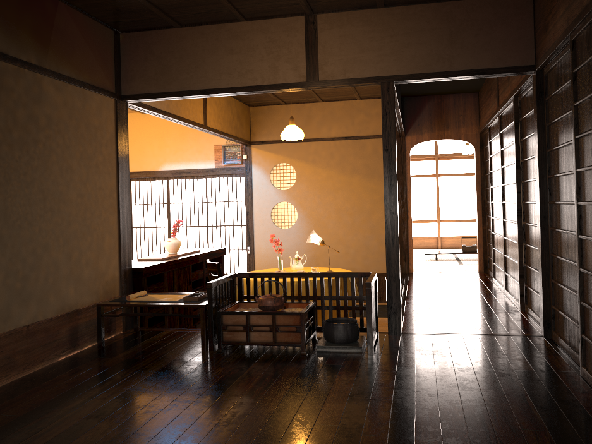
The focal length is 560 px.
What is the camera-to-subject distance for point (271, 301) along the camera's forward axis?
409cm

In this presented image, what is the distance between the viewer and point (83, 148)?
14.3 feet

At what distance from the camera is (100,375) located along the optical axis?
3.61 meters

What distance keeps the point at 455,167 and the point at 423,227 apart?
1.96 meters

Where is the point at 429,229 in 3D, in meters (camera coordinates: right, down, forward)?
(3.89, 0.22, 16.31)

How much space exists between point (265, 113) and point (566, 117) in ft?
18.3

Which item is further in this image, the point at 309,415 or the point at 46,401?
the point at 46,401

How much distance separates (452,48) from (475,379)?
248 cm

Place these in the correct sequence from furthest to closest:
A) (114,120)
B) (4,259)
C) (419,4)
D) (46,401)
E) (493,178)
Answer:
(493,178)
(114,120)
(419,4)
(4,259)
(46,401)

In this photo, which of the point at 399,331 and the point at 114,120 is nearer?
the point at 399,331

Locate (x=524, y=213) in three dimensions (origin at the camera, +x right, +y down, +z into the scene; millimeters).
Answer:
(2118, -83, 5173)

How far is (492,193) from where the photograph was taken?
7006mm

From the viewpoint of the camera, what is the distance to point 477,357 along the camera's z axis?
3731mm

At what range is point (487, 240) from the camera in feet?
26.0

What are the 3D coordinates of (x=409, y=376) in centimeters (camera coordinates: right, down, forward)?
(68, 92, 338)

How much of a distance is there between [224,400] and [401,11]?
124 inches

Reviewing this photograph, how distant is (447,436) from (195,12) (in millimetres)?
3565

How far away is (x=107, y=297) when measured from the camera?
4.66 m

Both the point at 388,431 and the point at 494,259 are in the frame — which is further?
the point at 494,259

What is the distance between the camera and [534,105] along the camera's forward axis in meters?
4.21

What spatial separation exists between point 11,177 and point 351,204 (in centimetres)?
548

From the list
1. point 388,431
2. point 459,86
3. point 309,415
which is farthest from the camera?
point 459,86

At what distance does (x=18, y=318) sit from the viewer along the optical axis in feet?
11.9
